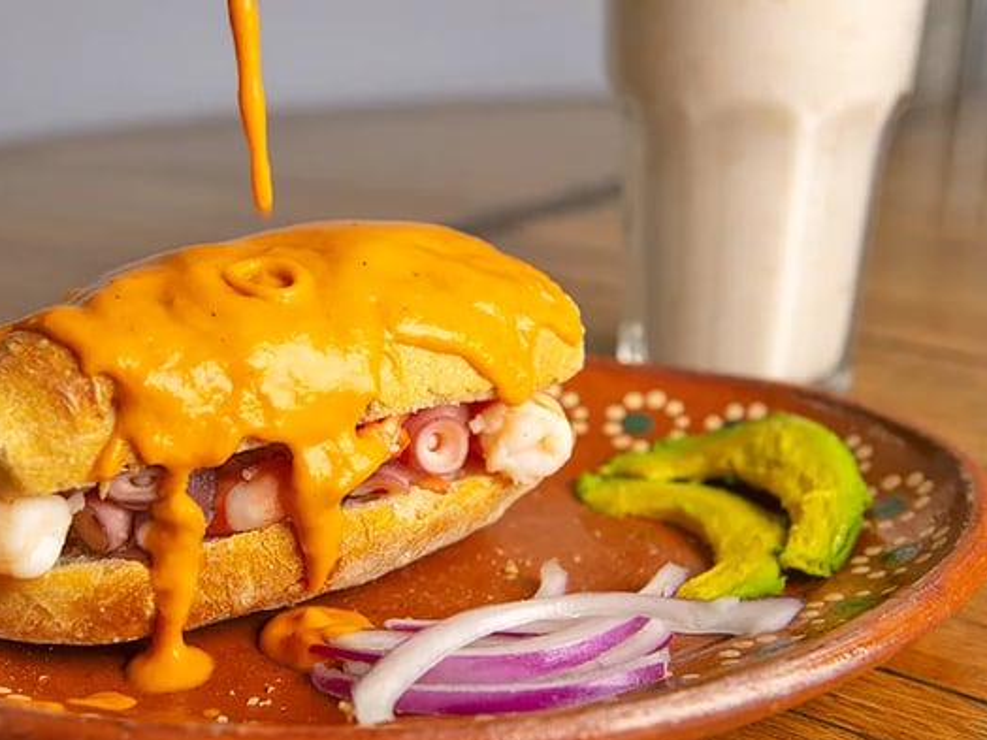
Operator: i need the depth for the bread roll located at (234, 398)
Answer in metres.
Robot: Depth: 0.504 m.
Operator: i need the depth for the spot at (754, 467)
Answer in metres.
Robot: Depth: 0.591 m.
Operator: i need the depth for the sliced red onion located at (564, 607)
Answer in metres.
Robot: Depth: 0.509 m.
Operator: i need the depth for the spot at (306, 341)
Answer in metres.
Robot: Depth: 0.515 m.
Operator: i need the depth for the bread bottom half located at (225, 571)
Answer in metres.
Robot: Depth: 0.518 m.
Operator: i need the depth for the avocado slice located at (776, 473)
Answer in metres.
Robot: Depth: 0.584 m.
